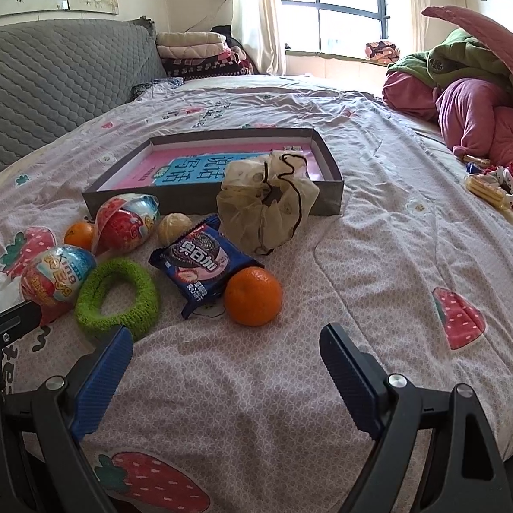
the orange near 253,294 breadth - 38 mm
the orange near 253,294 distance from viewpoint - 166 mm
